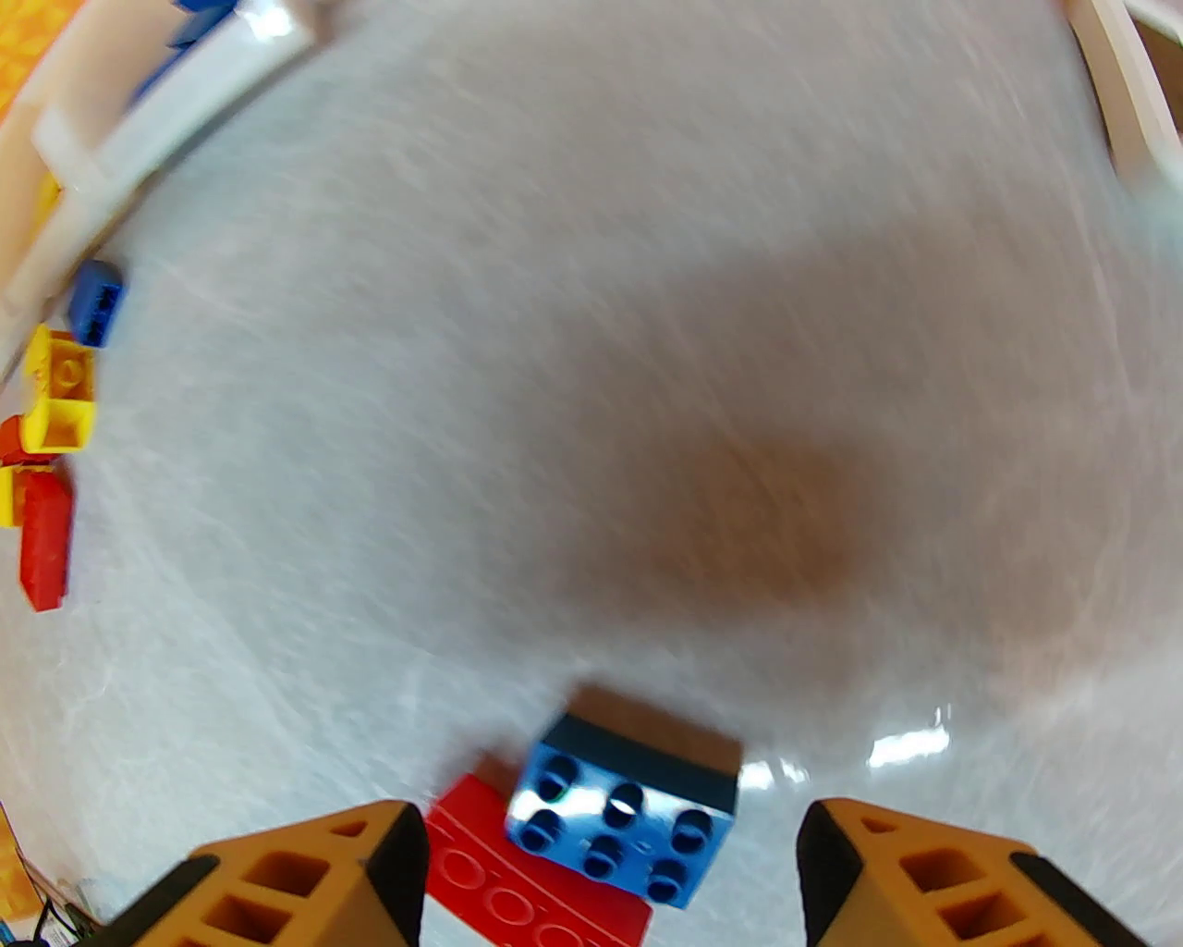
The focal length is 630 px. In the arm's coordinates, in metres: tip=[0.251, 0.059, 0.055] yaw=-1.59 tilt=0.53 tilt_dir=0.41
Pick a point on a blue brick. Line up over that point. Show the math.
Blue brick: at (602, 804)
Spot straight below the gripper: (660, 713)
Error right in the image ≈ -0.010 m
Error up in the image ≈ -0.017 m
Image right, in the arm's axes = (cos(yaw), sin(yaw)) = (cos(-1.59), sin(-1.59)) = (-0.019, -1.000)
Image up, in the arm's axes = (-sin(yaw), cos(yaw)) = (1.000, -0.019)
Move = error right * image right + error up * image up = -0.010 * (-0.019, -1.000) + (-0.017) * (1.000, -0.019) = (-0.017, 0.010) m
Goal = tip + move = (0.251, 0.059) + (-0.017, 0.010) = (0.234, 0.069) m
Length of the move = sqrt((-0.017)^2 + 0.010^2) = 0.01972 m
Lined up to begin with (within 0.02 m)? 0.01972 < 0.02, so yes
